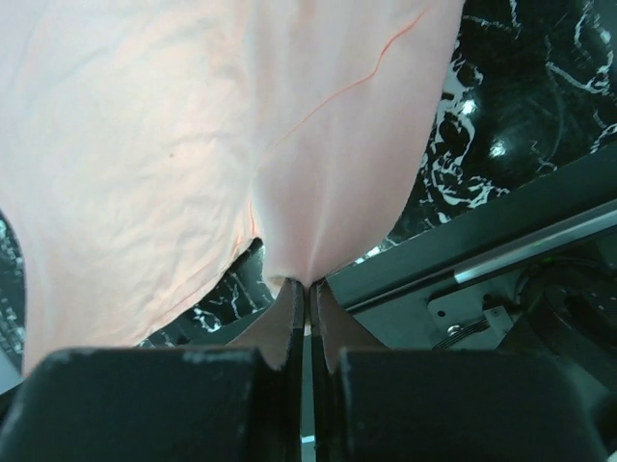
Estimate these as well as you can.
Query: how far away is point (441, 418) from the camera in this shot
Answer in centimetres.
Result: Its depth is about 3 cm.
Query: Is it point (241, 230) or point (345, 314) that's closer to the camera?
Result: Looks like point (345, 314).
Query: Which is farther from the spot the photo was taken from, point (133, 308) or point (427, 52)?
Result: Farther: point (133, 308)
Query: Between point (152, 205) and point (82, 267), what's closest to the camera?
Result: The closer one is point (152, 205).
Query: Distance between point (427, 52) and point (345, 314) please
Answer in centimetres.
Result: Estimated: 24 cm.
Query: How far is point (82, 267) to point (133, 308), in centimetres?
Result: 10 cm or so.
